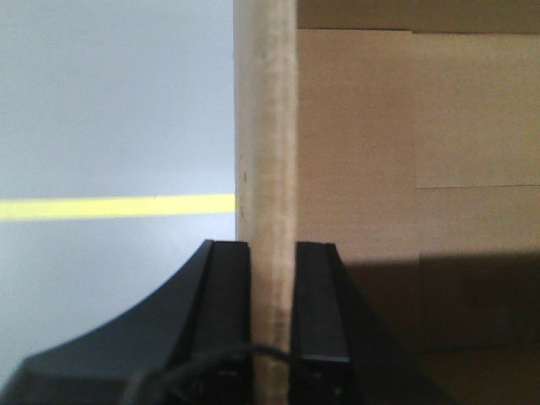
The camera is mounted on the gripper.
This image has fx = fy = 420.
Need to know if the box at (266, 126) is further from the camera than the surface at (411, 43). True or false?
False.
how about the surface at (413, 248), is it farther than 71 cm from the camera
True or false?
False.
